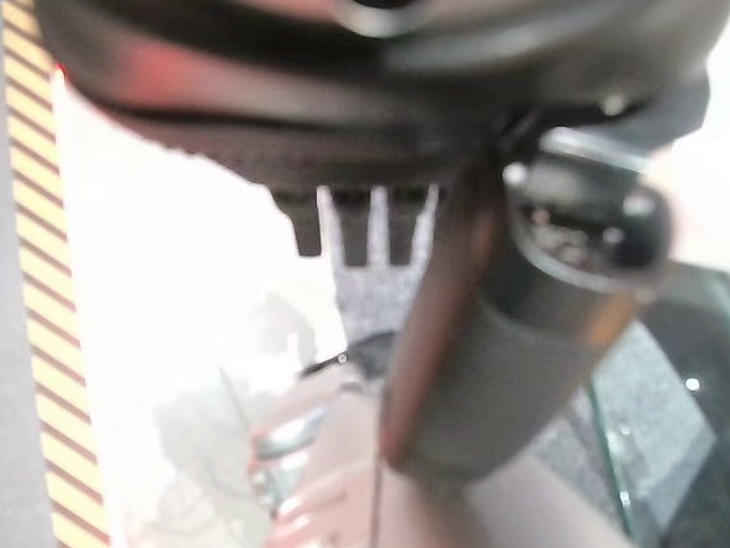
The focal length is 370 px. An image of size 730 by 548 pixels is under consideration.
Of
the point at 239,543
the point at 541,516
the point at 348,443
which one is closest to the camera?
the point at 541,516

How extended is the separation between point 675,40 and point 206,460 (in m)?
0.675

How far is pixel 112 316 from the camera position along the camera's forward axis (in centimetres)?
60.0

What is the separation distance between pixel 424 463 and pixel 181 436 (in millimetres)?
603

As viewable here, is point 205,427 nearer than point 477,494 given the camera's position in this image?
No

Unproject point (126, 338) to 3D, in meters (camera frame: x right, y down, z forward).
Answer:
(-0.368, 0.101, 0.595)

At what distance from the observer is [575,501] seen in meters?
0.099

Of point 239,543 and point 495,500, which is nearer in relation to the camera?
point 495,500

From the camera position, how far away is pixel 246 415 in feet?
1.917

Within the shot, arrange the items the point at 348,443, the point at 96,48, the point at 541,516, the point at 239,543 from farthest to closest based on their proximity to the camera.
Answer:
the point at 239,543
the point at 348,443
the point at 541,516
the point at 96,48

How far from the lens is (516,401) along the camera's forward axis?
0.208 feet

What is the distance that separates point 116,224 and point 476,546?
702 millimetres

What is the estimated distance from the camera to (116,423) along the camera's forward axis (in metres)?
0.574

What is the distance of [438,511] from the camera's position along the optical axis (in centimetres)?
10.1

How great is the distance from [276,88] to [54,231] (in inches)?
29.64

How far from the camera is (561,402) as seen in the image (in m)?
0.062

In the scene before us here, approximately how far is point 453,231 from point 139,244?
0.674 metres

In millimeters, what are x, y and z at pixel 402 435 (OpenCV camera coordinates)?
(9, 39, 87)

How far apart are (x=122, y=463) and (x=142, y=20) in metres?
0.699

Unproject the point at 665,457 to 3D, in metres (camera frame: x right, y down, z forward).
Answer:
(0.524, 0.319, 0.603)

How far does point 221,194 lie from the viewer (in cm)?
63.9

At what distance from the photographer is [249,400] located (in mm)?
588
